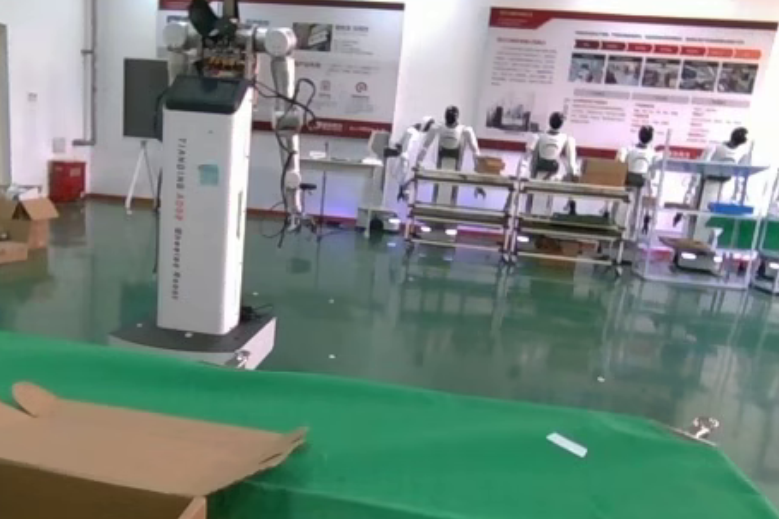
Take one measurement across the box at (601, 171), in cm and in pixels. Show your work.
Physical span ≈ 35.3 cm
Opposite edges: (582, 170), (626, 174)
Apparent span = √((626 − 582)² + (174 − 170)²) = 44 px
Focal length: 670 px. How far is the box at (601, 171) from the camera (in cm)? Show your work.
Distance = focal length × physical span / apparent span = 670 × 35.3 / 44 = 537.5 cm
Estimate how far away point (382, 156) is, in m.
6.396
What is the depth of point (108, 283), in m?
4.425
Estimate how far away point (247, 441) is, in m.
0.624
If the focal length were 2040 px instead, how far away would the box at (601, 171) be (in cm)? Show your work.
Distance = focal length × physical span / apparent span = 2040 × 35.3 / 44 = 1636.6 cm
